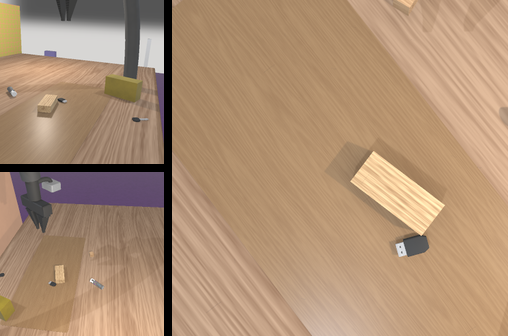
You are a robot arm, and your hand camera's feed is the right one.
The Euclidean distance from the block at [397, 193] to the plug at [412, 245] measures 6.0 centimeters.
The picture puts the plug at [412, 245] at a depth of 37.7 centimeters.
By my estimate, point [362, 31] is 39.3 centimeters from the camera.
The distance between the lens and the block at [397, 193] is 36.5 centimeters.
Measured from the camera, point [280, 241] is 40.1 centimeters away.
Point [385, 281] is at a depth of 38.7 centimeters.
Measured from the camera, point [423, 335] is 38.1 centimeters away.
